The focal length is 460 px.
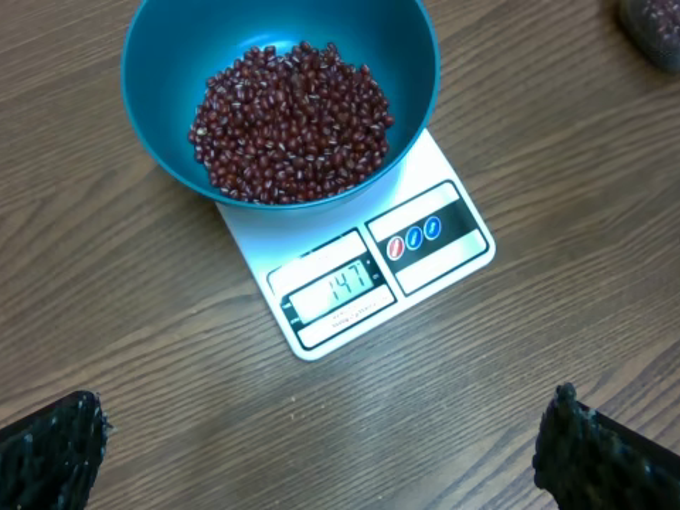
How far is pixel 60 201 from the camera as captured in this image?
0.32 metres

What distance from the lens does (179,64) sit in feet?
0.91

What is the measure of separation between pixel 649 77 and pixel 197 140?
0.35 metres

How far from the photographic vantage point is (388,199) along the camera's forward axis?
0.31 m

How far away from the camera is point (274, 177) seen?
0.893 ft

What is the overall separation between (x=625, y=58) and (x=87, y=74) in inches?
16.69

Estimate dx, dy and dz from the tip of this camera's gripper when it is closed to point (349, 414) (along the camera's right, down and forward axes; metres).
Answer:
(0.009, 0.068, 0.199)

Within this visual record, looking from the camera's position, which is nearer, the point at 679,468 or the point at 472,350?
the point at 679,468

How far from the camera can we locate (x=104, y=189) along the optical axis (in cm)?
32.5

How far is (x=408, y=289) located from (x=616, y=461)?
0.750ft

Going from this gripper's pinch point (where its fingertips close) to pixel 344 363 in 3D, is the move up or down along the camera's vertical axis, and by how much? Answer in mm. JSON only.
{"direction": "down", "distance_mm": 37}

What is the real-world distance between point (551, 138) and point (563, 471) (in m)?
0.31

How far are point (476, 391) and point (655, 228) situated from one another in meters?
0.18

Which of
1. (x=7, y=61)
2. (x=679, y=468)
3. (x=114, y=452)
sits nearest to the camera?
(x=679, y=468)

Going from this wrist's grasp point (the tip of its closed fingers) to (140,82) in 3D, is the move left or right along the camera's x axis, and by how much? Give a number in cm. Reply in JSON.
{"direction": "left", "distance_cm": 10.5}

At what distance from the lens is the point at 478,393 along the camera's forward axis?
0.30 m

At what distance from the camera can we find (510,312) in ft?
1.03

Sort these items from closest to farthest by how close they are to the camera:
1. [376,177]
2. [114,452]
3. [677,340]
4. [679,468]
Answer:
[679,468], [376,177], [114,452], [677,340]

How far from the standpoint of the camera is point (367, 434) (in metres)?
0.29

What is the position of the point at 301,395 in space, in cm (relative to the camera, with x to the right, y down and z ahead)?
(-2.5, 9.1, 29.6)

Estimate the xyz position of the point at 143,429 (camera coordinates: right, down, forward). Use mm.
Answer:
(-124, 111, 286)

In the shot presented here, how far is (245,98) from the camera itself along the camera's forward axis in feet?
0.95

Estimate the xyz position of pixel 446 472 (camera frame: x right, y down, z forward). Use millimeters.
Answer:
(67, 136, 288)

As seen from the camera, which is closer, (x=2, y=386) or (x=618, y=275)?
(x=2, y=386)

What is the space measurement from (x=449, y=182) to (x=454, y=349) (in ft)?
0.37

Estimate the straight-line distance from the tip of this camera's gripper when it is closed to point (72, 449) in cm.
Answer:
4.8

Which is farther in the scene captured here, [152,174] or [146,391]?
[152,174]
